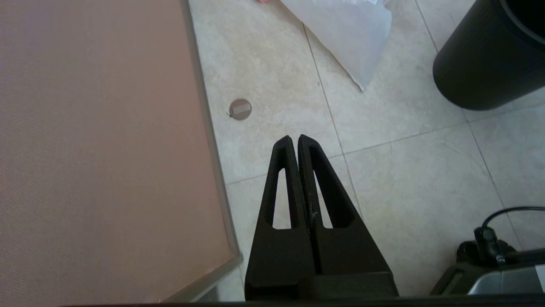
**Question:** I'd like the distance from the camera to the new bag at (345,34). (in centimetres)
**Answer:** It's about 63.9cm away.

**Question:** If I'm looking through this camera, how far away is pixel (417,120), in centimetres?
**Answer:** Around 66.9cm.

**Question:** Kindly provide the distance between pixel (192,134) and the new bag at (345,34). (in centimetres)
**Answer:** 41.4cm

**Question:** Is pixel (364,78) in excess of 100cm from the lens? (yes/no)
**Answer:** no

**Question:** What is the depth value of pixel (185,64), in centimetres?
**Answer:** It's roughly 63.0cm from the lens.

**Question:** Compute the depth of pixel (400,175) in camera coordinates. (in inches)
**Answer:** Roughly 25.5in.

